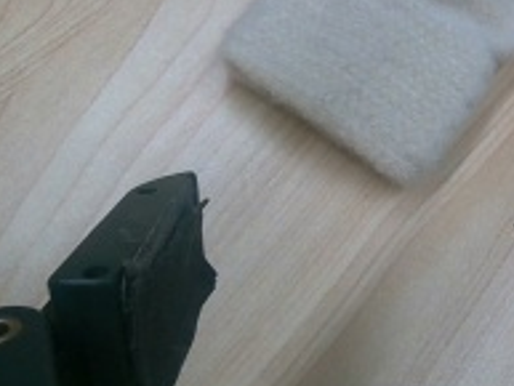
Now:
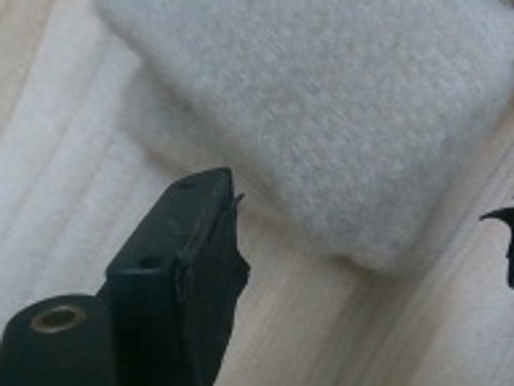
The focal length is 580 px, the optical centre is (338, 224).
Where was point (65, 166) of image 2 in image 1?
[167, 86]
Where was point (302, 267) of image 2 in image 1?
[335, 179]
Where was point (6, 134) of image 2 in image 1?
[127, 59]
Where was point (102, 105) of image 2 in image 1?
[201, 49]
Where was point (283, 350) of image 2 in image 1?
[313, 235]
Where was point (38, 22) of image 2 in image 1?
out of view
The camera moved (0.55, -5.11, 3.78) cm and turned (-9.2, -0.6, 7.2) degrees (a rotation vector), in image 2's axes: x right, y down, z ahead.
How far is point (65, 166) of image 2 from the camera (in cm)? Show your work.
In image 1: (167, 86)
Lens distortion: small
Without the rotation = (167, 86) rotated by (9.2, 0.6, -7.2) degrees = (142, 8)
Disparity in y = 8 - 166 = -158 px
Pixels from centre = 8 - 224 = -216 px
Depth = (focal length × move down - pixels from centre × move ahead) / disparity = (580 × (-5.11) - (-216) × 3.78) / (-158) = (-2963.8 - (-816.48)) / (-158) = -2147.32 / (-158) = 13.6 cm
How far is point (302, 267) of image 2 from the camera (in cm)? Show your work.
In image 1: (335, 179)
Lens distortion: small
Without the rotation = (335, 179) rotated by (9.2, 0.6, -7.2) degrees = (329, 84)
Disparity in y = 84 - 267 = -183 px
Pixels from centre = 84 - 224 = -140 px
Depth = (focal length × move down - pixels from centre × move ahead) / disparity = (580 × (-5.11) - (-140) × 3.78) / (-183) = (-2963.8 - (-529.2)) / (-183) = -2434.6 / (-183) = 13.3 cm
